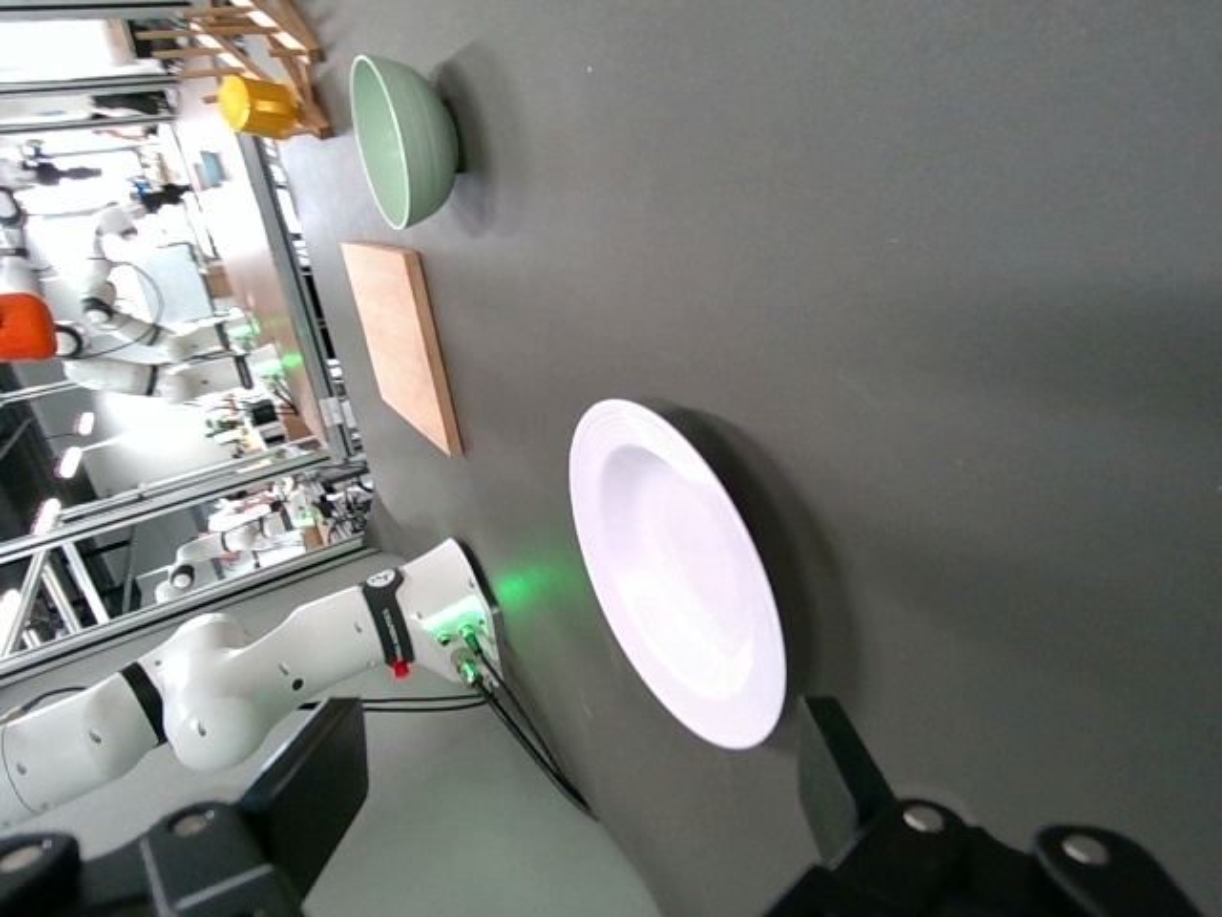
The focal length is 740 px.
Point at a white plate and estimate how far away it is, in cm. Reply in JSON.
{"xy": [673, 558], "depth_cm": 47.8}
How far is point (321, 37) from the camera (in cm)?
84.6
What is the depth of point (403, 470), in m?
1.206
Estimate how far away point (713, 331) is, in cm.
38.2
